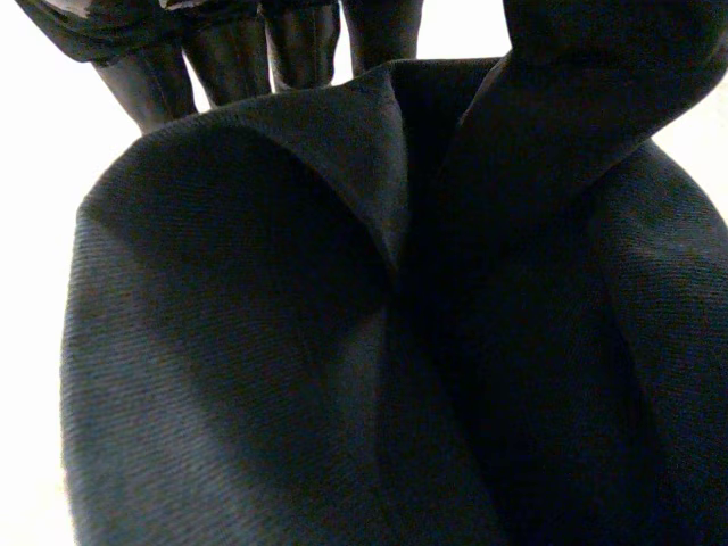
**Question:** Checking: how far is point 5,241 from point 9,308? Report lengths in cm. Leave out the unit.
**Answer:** 9.2

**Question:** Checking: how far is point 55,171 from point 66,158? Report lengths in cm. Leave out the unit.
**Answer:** 2.4

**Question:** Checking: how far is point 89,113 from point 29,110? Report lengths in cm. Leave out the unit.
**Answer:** 7.5

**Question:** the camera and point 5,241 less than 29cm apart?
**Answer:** No

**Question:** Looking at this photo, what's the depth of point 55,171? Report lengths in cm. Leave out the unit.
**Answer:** 62.4

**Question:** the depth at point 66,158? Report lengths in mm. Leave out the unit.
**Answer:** 633

